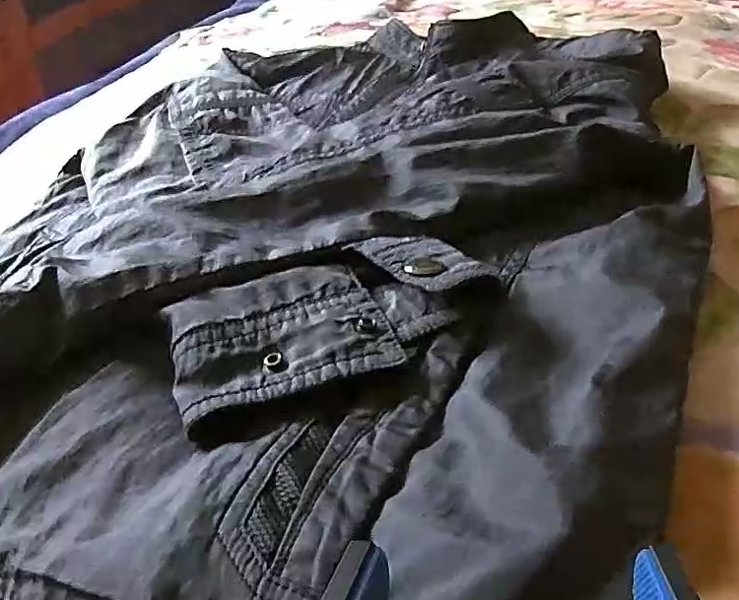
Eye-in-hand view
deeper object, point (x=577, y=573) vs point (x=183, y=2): point (x=183, y=2)
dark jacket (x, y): (x=358, y=364)
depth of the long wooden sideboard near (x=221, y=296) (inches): not visible
